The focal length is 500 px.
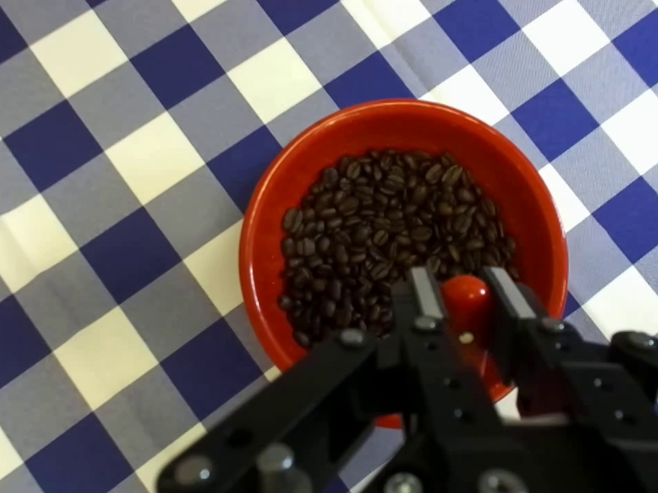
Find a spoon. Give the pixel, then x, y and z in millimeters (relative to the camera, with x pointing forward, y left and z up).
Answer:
(468, 298), at (151, -43, -16)

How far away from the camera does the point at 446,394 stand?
93mm

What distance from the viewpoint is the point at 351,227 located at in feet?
0.975

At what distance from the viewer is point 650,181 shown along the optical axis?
313 millimetres

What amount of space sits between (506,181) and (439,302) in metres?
0.155

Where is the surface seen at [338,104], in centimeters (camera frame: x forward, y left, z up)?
(32.1, -0.6, 9.1)

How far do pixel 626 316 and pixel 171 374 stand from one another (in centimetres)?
27.7

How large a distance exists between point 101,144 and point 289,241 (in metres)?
0.135

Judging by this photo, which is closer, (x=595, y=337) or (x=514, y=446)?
(x=514, y=446)

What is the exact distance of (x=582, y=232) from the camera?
0.309 m

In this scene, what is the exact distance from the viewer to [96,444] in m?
0.291

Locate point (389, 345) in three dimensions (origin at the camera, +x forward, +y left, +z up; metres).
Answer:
(0.123, -0.015, -0.024)

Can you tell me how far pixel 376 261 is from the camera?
29.1 centimetres

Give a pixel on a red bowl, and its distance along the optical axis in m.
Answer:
(267, 206), 0.261 m

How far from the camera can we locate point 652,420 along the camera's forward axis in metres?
0.086

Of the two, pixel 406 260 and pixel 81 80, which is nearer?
pixel 406 260

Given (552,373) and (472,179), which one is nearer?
(552,373)

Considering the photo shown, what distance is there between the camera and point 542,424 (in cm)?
9.5

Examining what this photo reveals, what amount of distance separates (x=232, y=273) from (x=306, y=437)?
0.220 meters
